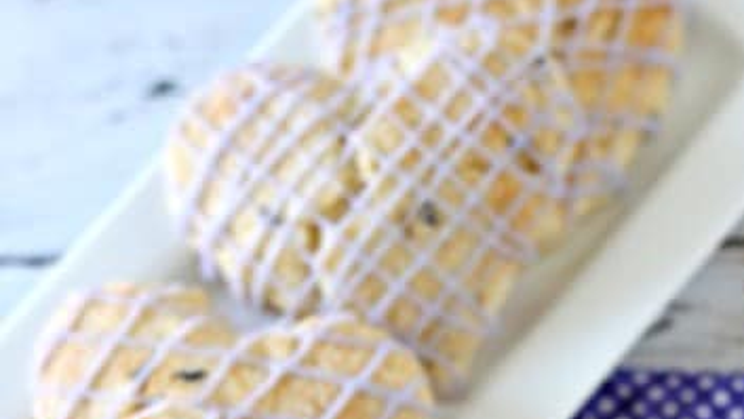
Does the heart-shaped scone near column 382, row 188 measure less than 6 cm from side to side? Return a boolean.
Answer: False
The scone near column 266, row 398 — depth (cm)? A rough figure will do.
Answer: 54 cm.
